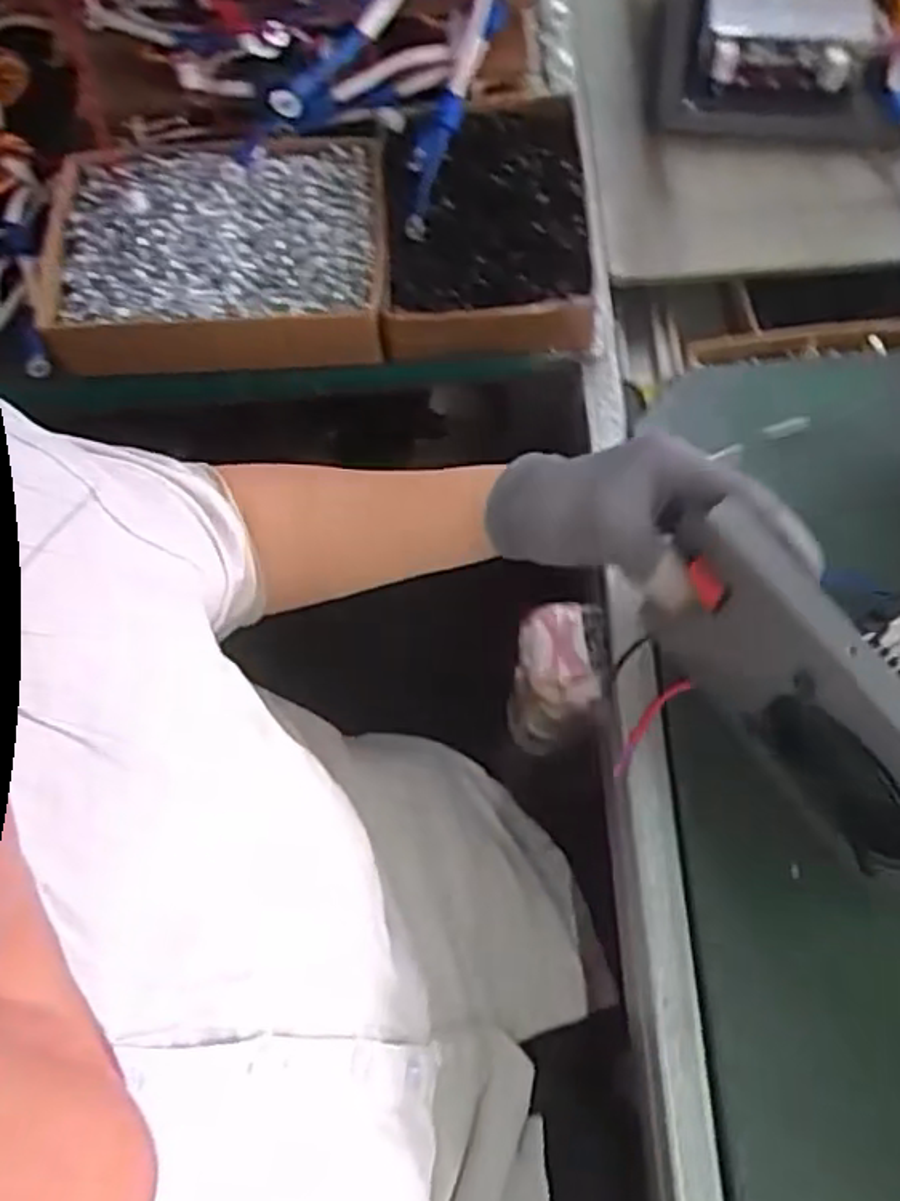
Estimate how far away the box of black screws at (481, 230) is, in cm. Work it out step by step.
Endpoints: (486, 107), (486, 355)
True size ≈ 15.9 cm
Apparent size = 355 − 107 = 248 px
Focal length ≈ 960 px
Depth = focal length × true size / apparent size = 960 × 15.9 / 248 = 61.5 cm
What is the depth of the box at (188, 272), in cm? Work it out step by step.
Endpoints: (34, 274), (386, 259)
True size ≈ 22.9 cm
Apparent size = √((386 − 34)² + (274 − 259)²) = 352 px
Depth = focal length × true size / apparent size = 960 × 22.9 / 352 = 62.5 cm
